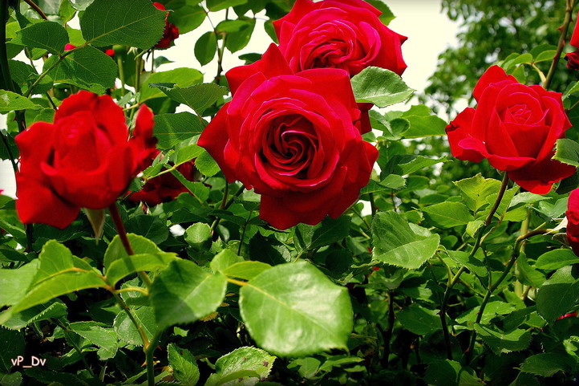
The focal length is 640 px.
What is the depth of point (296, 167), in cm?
39.7
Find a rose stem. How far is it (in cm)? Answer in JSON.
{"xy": [459, 271], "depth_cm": 48.7}
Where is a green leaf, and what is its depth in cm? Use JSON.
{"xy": [296, 310], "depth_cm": 30.6}
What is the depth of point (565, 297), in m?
0.455
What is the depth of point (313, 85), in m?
0.397
